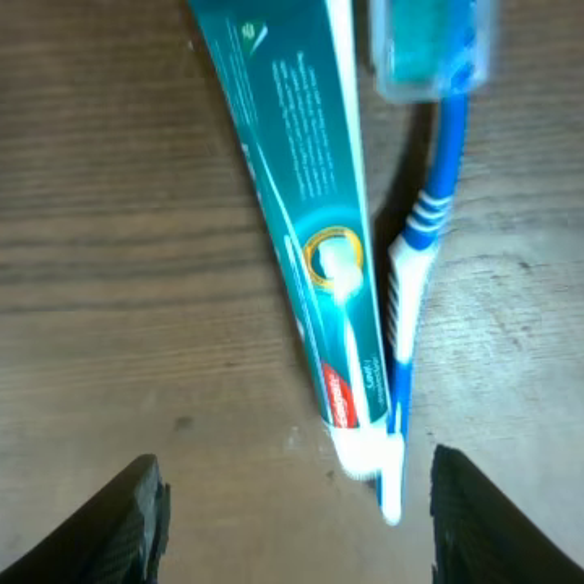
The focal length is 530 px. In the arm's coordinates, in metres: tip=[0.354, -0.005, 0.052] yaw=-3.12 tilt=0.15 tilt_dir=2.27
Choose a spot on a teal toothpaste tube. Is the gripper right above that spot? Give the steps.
Teal toothpaste tube: pixel (279, 42)
Going straight down, the gripper lands at: (257, 295)
Offset right in the picture: about 0.005 m
Offset up in the picture: about 0.067 m
Picture right, in the arm's axes = (cos(yaw), sin(yaw)) = (cos(-3.12), sin(-3.12)) = (-1.000, -0.022)
Picture up, in the arm's axes = (-sin(yaw), cos(yaw)) = (0.022, -1.000)
Move = offset right * picture right + offset up * picture up = 0.005 * (-1.000, -0.022) + 0.067 * (0.022, -1.000) = (-0.004, -0.067) m
Goal = tip + move = (0.354, -0.005) + (-0.004, -0.067) = (0.350, -0.072) m
Distance to move = sqrt((-0.004)^2 + (-0.067)^2) = 0.067 m
Lined up (within 0.02 m)? 0.067 >= 0.02, so no
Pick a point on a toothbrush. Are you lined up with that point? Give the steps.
Toothbrush: pixel (435, 64)
Going straight down, the gripper lands at: (257, 295)
Offset right in the picture: about 0.037 m
Offset up in the picture: about 0.062 m
Picture right, in the arm's axes = (cos(yaw), sin(yaw)) = (cos(-3.12), sin(-3.12)) = (-1.000, -0.022)
Picture up, in the arm's axes = (-sin(yaw), cos(yaw)) = (0.022, -1.000)
Move = offset right * picture right + offset up * picture up = 0.037 * (-1.000, -0.022) + 0.062 * (0.022, -1.000) = (-0.036, -0.063) m
Goal = tip + move = (0.354, -0.005) + (-0.036, -0.063) = (0.318, -0.068) m
Distance to move = sqrt((-0.036)^2 + (-0.063)^2) = 0.073 m
Lined up (within 0.02 m)? 0.073 >= 0.02, so no
